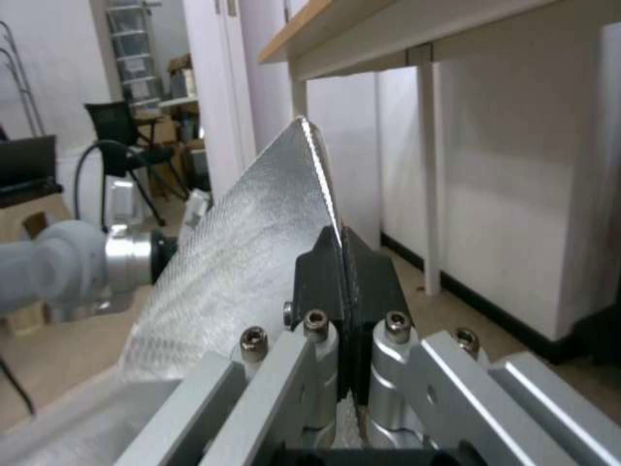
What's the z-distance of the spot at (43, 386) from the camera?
about 97.1cm

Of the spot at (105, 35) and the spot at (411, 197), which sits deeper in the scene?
the spot at (105, 35)

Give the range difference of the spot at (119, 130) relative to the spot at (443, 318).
about 108.3cm

